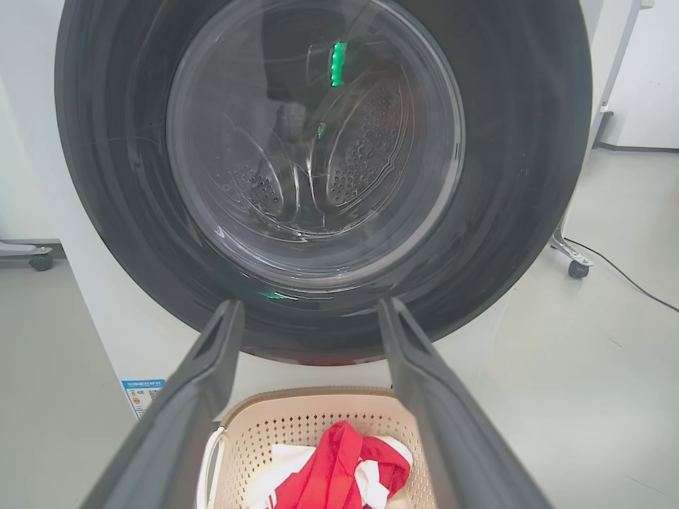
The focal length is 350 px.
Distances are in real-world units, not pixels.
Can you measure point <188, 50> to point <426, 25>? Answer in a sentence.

The distance is about 8.5 inches.

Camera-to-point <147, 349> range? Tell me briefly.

18.2 inches.

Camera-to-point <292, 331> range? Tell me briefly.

15.9 inches, roughly.

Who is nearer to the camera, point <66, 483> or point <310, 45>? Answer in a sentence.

I'd say point <310, 45>.

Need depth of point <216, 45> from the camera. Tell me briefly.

Roughly 12.3 inches from the viewpoint.

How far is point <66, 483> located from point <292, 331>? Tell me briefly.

approx 14.6 inches

